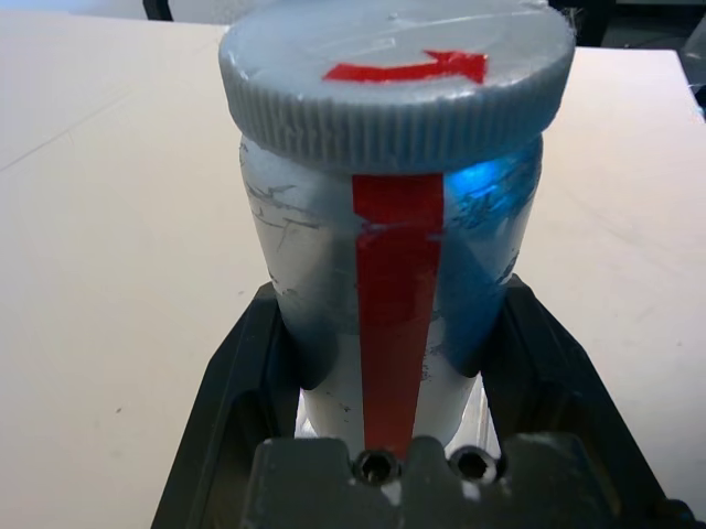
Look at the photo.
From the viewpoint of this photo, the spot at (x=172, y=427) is 18 cm away.
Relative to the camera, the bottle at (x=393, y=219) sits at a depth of 6 cm.
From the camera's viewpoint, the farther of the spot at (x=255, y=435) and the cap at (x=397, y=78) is the spot at (x=255, y=435).
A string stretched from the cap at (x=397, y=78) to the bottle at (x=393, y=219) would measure 2 cm.
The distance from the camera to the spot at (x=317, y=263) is 7 cm.
